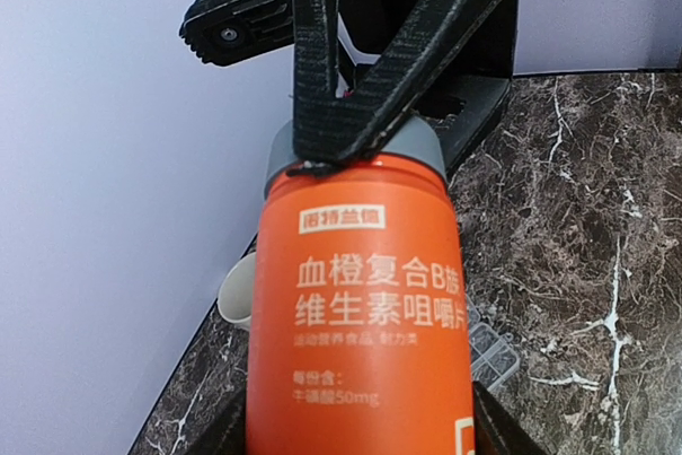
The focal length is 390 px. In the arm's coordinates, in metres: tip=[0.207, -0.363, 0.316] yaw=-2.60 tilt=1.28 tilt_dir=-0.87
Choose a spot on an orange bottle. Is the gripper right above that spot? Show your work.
Orange bottle: at (359, 358)
Going straight down, the gripper lands at: (361, 404)
Error right in the picture ≈ 0.016 m
Error up in the picture ≈ -0.002 m
Picture right, in the arm's axes = (cos(yaw), sin(yaw)) = (cos(-2.60), sin(-2.60)) = (-0.857, -0.516)
Picture up, in the arm's axes = (-sin(yaw), cos(yaw)) = (0.516, -0.857)
Move = error right * picture right + error up * picture up = 0.016 * (-0.857, -0.516) + (-0.002) * (0.516, -0.857) = (-0.015, -0.007) m
New position = tip + move = (0.207, -0.363) + (-0.015, -0.007) = (0.192, -0.370) m
Distance to move = sqrt((-0.015)^2 + (-0.007)^2) = 0.017 m
Lined up (within 0.02 m)? 0.017 < 0.02, so yes
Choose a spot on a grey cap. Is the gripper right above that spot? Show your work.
Grey cap: at (414, 141)
Going straight down, the gripper lands at: (361, 404)
Error right in the picture ≈ 0.036 m
Error up in the picture ≈ 0.046 m
Picture right, in the arm's axes = (cos(yaw), sin(yaw)) = (cos(-2.60), sin(-2.60)) = (-0.857, -0.516)
Picture up, in the arm's axes = (-sin(yaw), cos(yaw)) = (0.516, -0.857)
Move = error right * picture right + error up * picture up = 0.036 * (-0.857, -0.516) + 0.046 * (0.516, -0.857) = (-0.007, -0.058) m
New position = tip + move = (0.207, -0.363) + (-0.007, -0.058) = (0.200, -0.421) m
Distance to move = sqrt((-0.007)^2 + (-0.058)^2) = 0.058 m
Lined up (within 0.02 m)? 0.058 >= 0.02, so no
